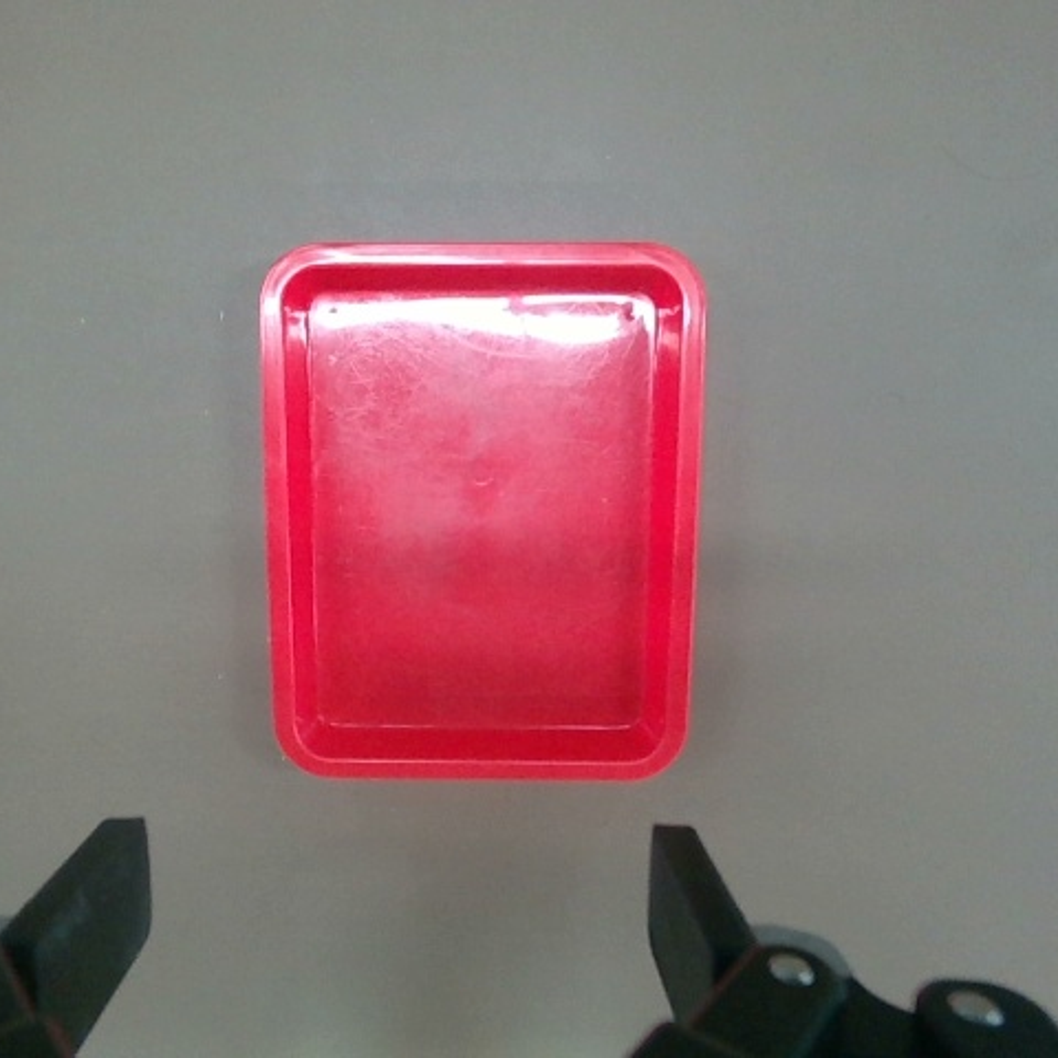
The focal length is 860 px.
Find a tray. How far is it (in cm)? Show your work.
Position in the image: (481, 408)
Opposite edges: (482, 245), (482, 776)
Span in the image = 776 - 245 = 531 px
True span ~ 32.8 cm
Distance from the camera = focal length * true span / span in the image = 860 * 32.8 / 531 = 53.1 cm
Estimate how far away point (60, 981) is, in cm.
11.7
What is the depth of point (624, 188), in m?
0.52
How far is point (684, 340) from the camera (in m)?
0.51
